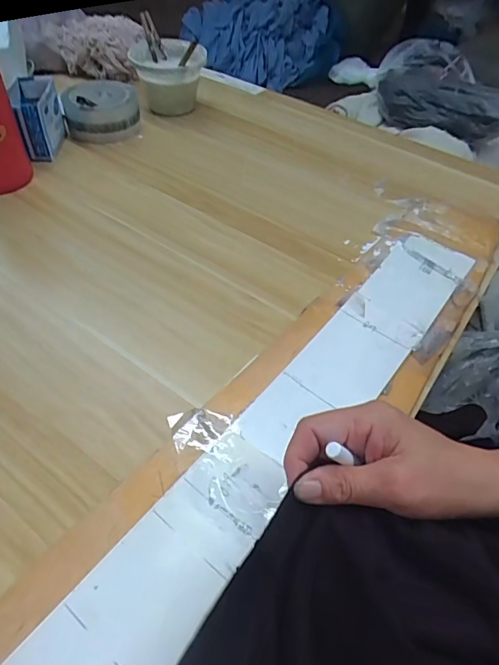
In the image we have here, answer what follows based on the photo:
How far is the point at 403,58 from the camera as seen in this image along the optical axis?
39.12 inches

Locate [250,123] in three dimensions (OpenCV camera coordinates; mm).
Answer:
(1, -302, 675)

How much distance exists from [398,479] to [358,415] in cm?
4.2

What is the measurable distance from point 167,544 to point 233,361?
6.42 inches

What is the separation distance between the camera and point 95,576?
0.29 m

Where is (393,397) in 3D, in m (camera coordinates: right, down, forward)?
(0.121, 0.054, 0.392)

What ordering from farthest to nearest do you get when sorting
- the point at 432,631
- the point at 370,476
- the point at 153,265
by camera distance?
the point at 153,265 → the point at 370,476 → the point at 432,631

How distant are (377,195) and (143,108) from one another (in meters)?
0.37

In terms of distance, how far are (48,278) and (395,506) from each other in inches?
14.86

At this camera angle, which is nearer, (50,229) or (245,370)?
(245,370)

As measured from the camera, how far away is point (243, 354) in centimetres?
42.0

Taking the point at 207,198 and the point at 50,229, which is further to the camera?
the point at 207,198

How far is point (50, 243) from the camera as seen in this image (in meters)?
0.50

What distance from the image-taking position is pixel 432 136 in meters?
0.95

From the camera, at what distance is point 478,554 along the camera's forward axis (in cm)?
24.7

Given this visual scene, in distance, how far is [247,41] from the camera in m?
1.96

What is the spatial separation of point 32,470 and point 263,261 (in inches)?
11.68

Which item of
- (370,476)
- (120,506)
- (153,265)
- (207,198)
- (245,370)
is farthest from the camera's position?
(207,198)

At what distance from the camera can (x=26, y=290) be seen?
1.498ft

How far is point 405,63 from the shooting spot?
3.260 feet

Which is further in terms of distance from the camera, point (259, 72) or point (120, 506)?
point (259, 72)

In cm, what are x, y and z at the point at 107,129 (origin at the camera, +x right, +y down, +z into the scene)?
(-18.9, -27.0, 62.0)

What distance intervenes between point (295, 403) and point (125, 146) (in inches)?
17.75
